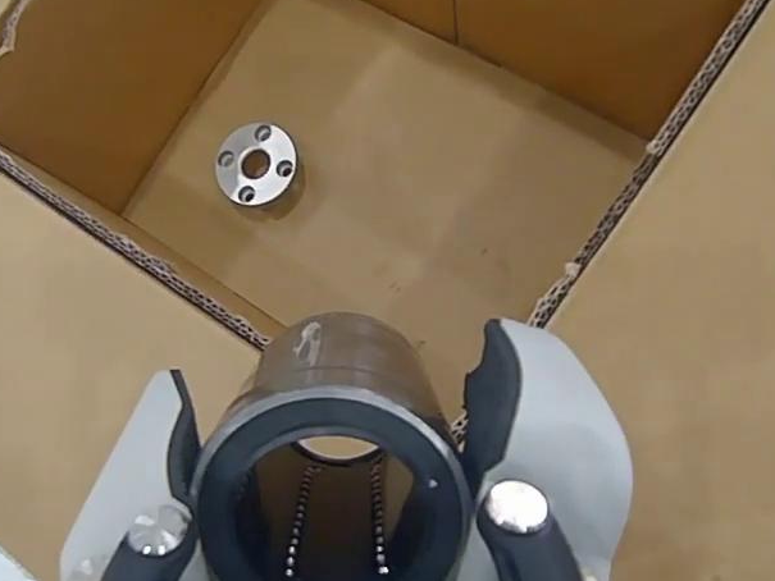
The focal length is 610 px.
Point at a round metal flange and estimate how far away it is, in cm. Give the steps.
Position in the image: (254, 168)
Edge pixels: (216, 178), (296, 151)
Apparent size = sqrt((296 - 216)^2 + (178 - 151)^2) = 84 px
Actual size ≈ 5.6 cm
Depth = focal length * actual size / apparent size = 610 * 5.6 / 84 = 40.7 cm
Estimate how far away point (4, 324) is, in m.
0.256
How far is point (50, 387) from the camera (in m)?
0.246
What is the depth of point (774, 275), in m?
0.175
